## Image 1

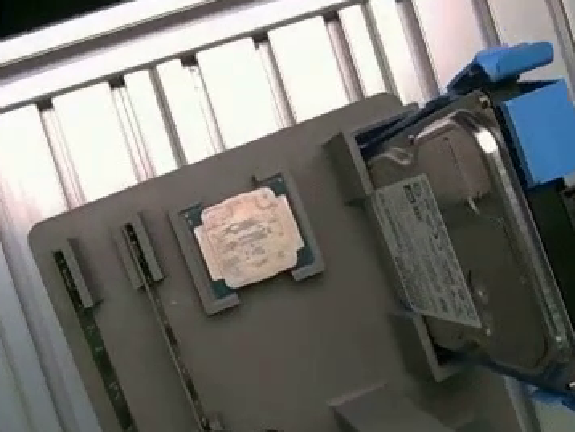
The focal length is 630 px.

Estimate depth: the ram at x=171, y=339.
0.310 meters.

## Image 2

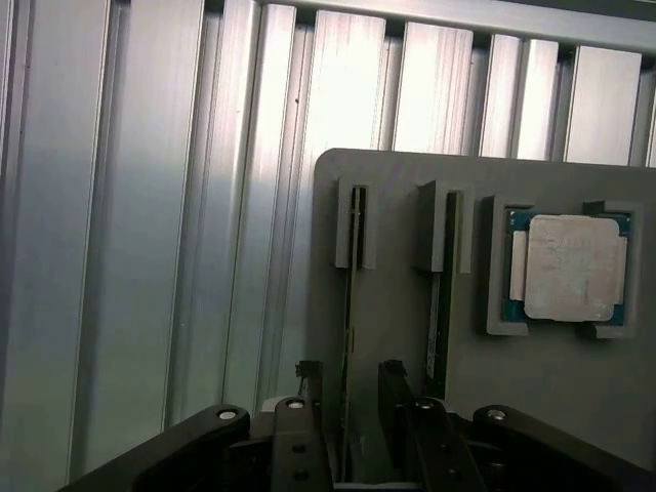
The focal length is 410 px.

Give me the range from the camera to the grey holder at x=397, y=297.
0.173 meters.

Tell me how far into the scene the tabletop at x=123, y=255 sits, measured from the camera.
0.174 meters.

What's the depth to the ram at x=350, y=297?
0.154 meters.

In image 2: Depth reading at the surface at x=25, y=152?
0.171 meters.

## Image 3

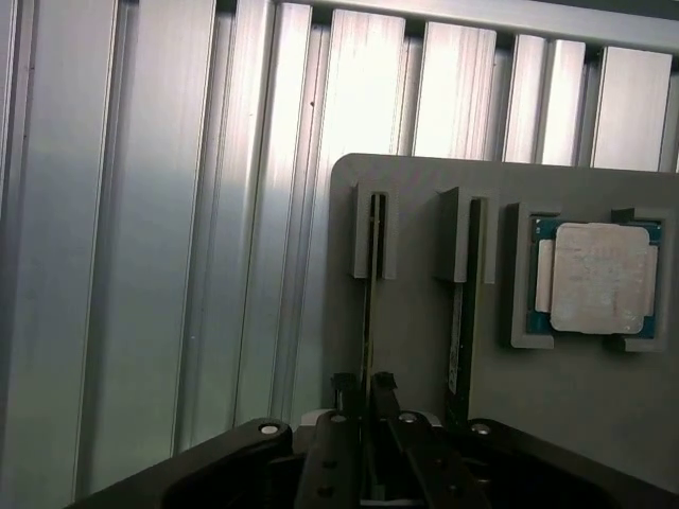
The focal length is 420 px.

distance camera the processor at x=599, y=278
0.161 meters.

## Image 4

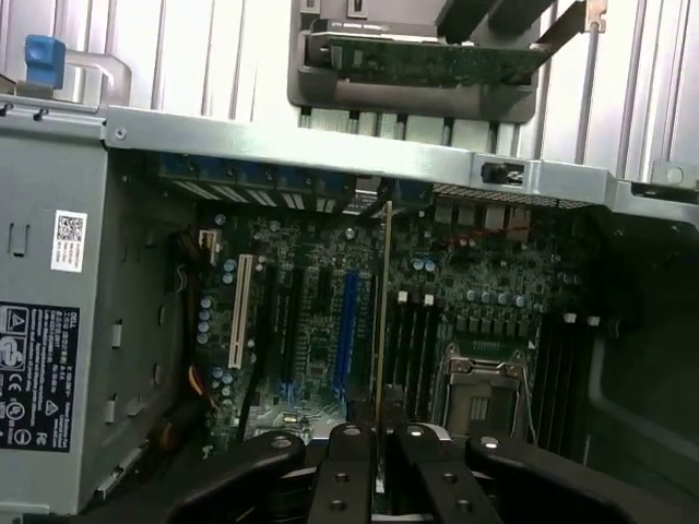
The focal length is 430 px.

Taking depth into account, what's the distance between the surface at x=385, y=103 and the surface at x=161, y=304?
0.233 meters.

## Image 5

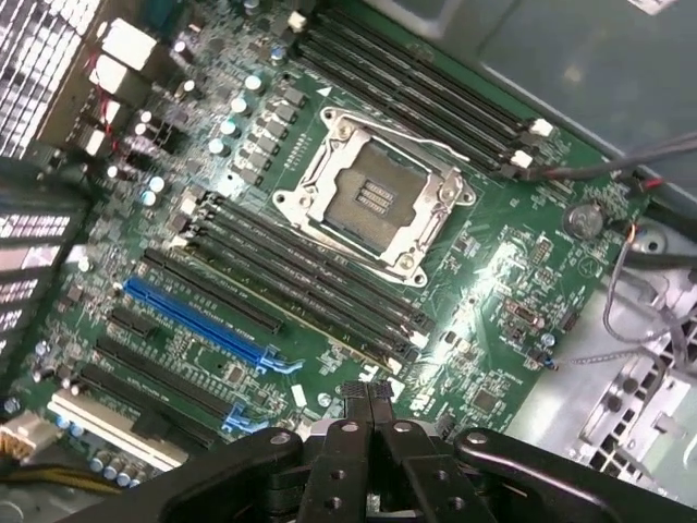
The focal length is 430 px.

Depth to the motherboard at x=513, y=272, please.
0.257 meters.

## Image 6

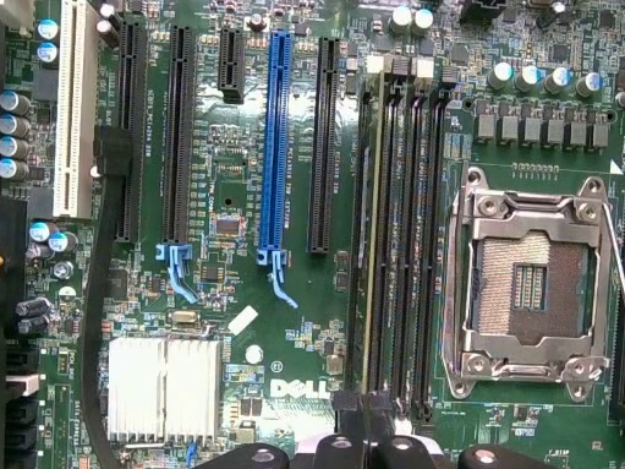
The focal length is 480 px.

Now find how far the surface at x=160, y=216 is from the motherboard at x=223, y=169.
0.033 meters.

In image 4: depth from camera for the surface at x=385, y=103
0.352 meters.

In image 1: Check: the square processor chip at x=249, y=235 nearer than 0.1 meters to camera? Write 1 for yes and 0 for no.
0

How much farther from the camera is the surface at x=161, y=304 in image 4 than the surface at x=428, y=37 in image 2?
0.096 meters.

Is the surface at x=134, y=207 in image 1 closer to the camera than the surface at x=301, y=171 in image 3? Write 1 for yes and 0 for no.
0

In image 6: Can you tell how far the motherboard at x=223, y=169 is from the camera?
0.211 meters.

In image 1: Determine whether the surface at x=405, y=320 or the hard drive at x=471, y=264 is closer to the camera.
The hard drive at x=471, y=264.

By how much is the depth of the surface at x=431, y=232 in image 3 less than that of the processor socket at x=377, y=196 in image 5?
0.080 meters.

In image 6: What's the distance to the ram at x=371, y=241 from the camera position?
0.203 meters.

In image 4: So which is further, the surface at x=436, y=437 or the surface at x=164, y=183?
The surface at x=164, y=183.

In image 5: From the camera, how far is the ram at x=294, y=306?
0.257 meters.

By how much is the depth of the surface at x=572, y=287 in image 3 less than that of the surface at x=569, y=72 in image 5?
0.045 meters.

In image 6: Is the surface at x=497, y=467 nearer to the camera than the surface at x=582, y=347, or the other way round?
The surface at x=497, y=467.

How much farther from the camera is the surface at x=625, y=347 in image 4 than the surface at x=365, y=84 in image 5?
0.081 meters.

